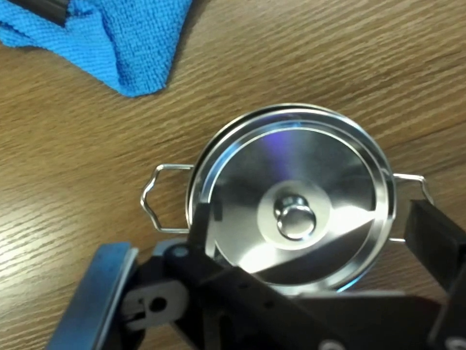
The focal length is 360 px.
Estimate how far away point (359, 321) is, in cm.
8.5
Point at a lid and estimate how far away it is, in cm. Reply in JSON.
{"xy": [293, 180], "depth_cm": 17.0}
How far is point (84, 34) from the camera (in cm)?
16.9
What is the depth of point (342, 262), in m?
0.181
